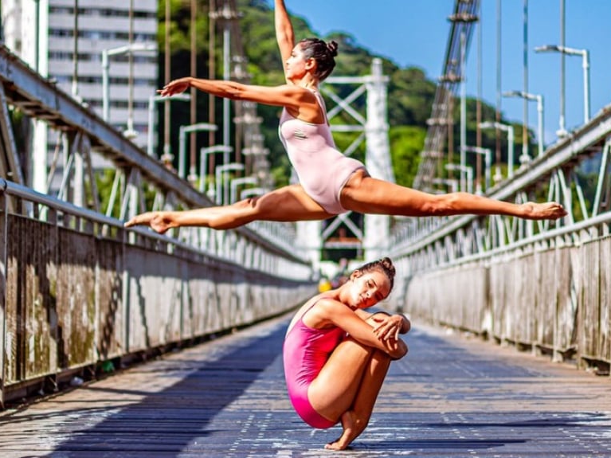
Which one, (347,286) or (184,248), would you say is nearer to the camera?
(347,286)

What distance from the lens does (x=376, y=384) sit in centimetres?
808

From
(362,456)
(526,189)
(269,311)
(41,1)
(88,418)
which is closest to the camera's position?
(362,456)

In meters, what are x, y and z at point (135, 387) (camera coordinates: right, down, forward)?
(-1.51, 1.41, 13.43)

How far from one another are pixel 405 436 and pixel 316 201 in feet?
5.36

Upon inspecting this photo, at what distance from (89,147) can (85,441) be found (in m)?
11.4

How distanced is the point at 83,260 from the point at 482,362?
21.0 ft

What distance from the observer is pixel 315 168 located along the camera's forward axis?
816 centimetres

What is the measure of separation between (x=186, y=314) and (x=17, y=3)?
5796 millimetres

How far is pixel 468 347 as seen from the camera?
25.1 m

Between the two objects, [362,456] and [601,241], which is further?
[601,241]

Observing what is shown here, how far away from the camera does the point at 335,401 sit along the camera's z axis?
8058mm

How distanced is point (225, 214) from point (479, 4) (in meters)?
60.8

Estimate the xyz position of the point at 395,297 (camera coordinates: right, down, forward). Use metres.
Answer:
(4.64, 3.53, 78.02)

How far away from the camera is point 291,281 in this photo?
78.2 metres

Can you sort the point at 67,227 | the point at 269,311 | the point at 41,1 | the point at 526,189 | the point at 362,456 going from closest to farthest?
the point at 362,456, the point at 67,227, the point at 41,1, the point at 526,189, the point at 269,311

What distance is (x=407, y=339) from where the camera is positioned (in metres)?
30.0

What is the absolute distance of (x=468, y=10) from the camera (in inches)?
2860

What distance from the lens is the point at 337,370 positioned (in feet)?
26.4

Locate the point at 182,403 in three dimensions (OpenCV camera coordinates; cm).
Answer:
(-93, 133, 1149)

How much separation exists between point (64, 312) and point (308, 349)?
5522mm

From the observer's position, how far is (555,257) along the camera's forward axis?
62.1 ft

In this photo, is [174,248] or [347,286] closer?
[347,286]
